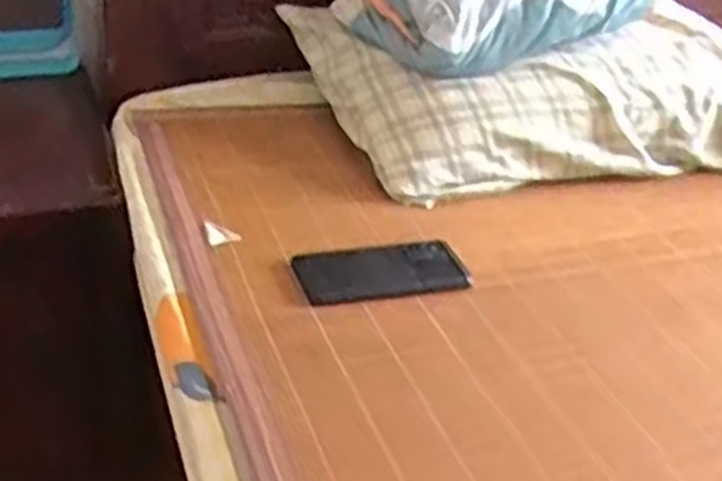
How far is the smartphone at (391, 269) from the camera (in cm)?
92.8
